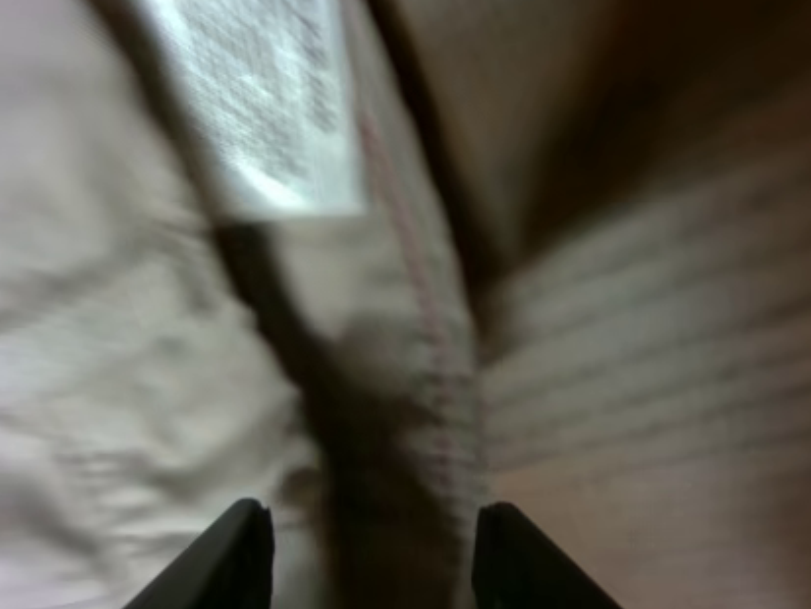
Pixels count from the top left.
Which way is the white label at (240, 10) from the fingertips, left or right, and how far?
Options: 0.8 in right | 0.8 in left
0.8 in left
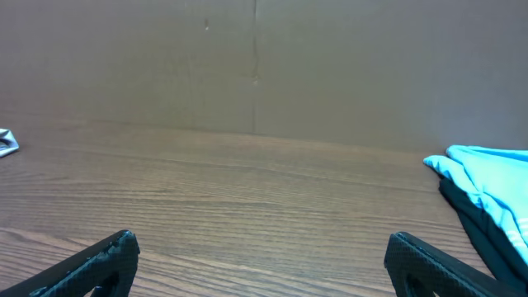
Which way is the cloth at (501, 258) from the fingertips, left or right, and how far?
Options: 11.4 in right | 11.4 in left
11.4 in right
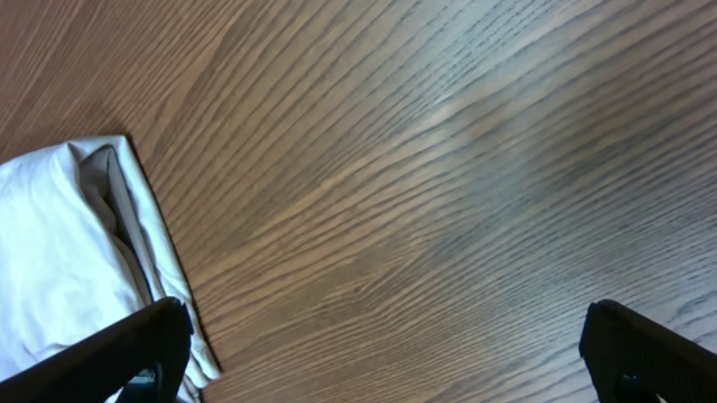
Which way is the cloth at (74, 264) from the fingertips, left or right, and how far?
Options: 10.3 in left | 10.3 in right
10.3 in left
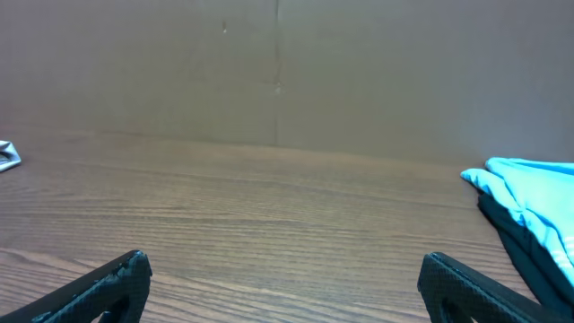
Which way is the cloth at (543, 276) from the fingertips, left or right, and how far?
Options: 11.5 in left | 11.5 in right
11.5 in right
